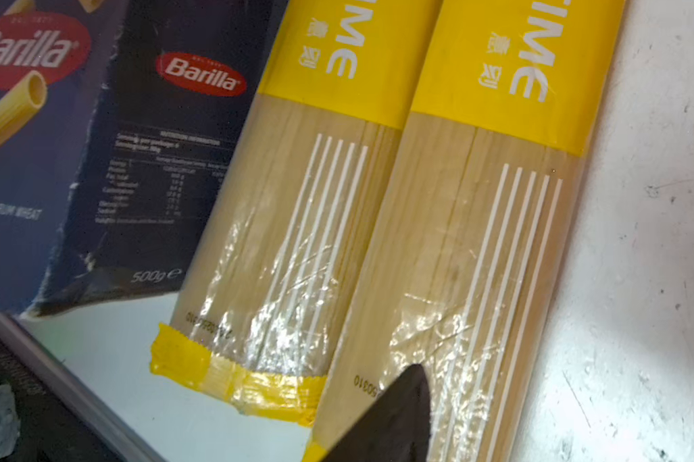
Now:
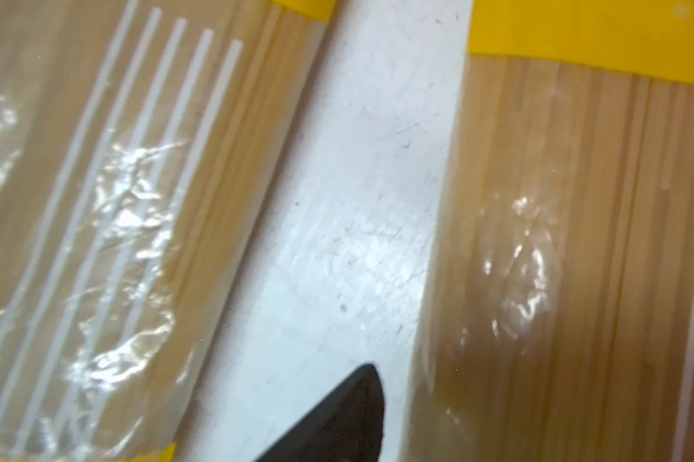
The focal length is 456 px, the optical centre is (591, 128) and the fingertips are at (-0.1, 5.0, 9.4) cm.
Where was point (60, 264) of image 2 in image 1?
[290, 268]
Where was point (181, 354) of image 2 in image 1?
[342, 317]
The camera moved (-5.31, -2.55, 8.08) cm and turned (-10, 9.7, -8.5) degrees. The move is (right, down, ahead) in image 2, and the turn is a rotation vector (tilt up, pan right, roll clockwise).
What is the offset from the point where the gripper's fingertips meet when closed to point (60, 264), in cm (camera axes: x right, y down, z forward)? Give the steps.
Same point in image 1: (290, 268)
Lens distortion: small
Corrected for the turn = (290, 268) rotated by (10, -9.7, 8.5) degrees = (162, 142)
Shift in y = 142 − 264 = -122 px
Pixels from centre = 142 − 128 = 14 px
Depth = (focal length × move down − pixels from centre × move ahead) / shift = (456 × (-2.55) − 14 × 8.08) / (-122) = (-1162.8 − 113.12) / (-122) = -1275.92 / (-122) = 10.5 cm
Right of the camera ≈ -12.3 cm
Down from the camera ≈ 2.9 cm
Offset = (right, down, depth) − fingertips = (-12.3, 2.9, 10.5) − (-0.1, 5.0, 9.4) = (-12.2, -2.1, 1.1) cm
Between the fingers? no
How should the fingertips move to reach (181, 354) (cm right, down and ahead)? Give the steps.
Same point in image 1: (342, 317)
Lens distortion: small
Corrected for the turn = (342, 317) rotated by (10, -9.7, 8.5) degrees = (225, 199)
Shift in y = 199 − 354 = -155 px
Pixels from centre = 199 − 128 = 71 px
Depth = (focal length × move down − pixels from centre × move ahead) / shift = (456 × (-2.55) − 71 × 8.08) / (-155) = (-1162.8 − 573.68) / (-155) = -1736.48 / (-155) = 11.2 cm
Right of the camera ≈ -10.1 cm
Down from the camera ≈ 5.2 cm
Offset = (right, down, depth) − fingertips = (-10.1, 5.2, 11.2) − (-0.1, 5.0, 9.4) = (-10.0, 0.2, 1.8) cm
Between the fingers? no
